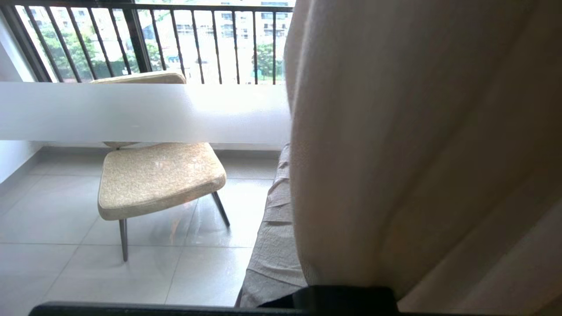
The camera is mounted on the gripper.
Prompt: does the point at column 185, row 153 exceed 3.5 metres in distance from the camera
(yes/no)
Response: No

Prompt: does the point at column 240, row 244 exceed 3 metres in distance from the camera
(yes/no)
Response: No

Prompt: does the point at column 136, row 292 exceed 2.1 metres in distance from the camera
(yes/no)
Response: No

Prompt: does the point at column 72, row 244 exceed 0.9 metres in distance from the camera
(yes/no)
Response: Yes

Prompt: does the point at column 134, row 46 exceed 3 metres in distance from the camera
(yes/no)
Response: No

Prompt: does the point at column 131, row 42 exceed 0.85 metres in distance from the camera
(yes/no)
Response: Yes

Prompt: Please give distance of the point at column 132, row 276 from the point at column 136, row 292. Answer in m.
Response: 0.10 metres

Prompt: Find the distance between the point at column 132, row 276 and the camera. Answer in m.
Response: 1.43 metres

